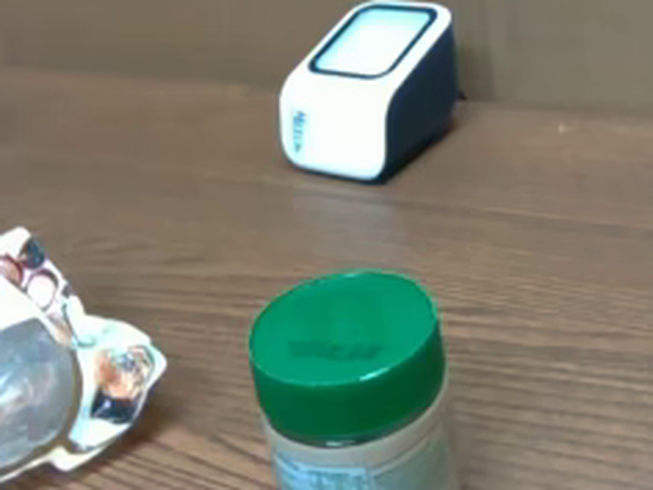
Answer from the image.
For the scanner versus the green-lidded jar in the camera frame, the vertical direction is up.
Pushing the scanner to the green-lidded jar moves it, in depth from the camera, closer
